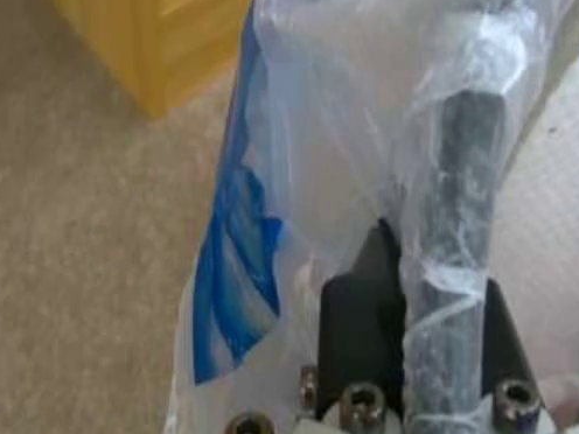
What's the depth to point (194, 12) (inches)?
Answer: 20in from the camera.
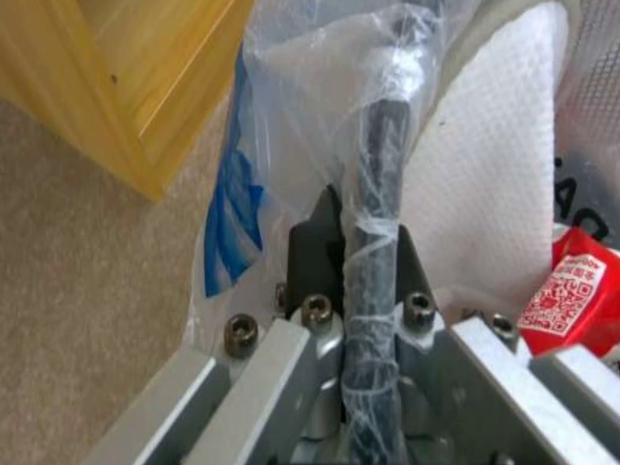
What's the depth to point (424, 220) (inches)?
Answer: 7in from the camera.
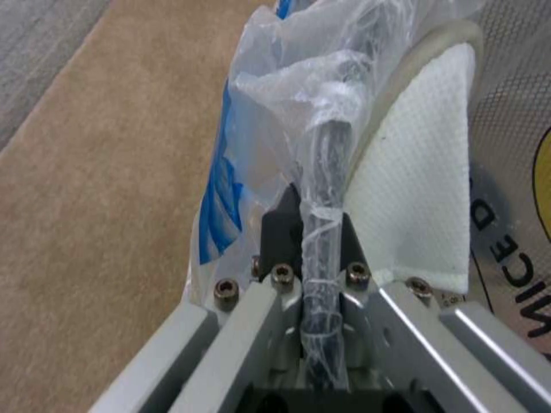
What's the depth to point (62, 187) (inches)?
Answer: 16in from the camera.
